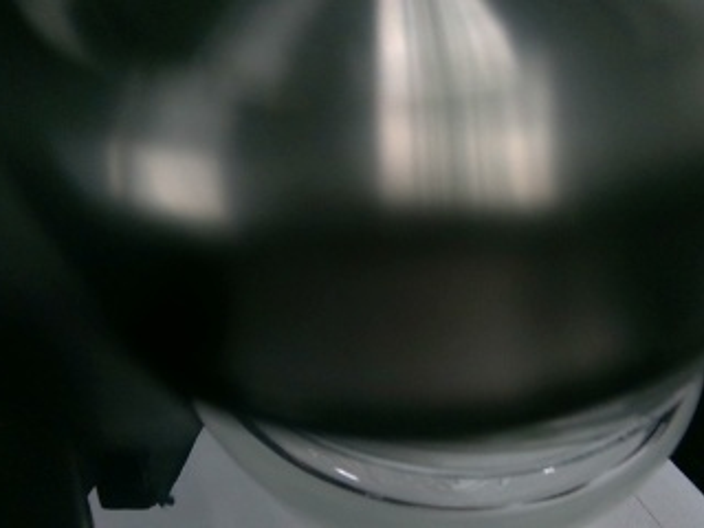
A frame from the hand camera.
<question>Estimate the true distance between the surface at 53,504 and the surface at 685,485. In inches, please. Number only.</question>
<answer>8.5</answer>
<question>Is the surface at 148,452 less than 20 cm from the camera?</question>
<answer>Yes</answer>
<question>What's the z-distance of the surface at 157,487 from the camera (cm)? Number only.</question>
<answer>7.0</answer>
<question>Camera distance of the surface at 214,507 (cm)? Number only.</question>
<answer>19.0</answer>
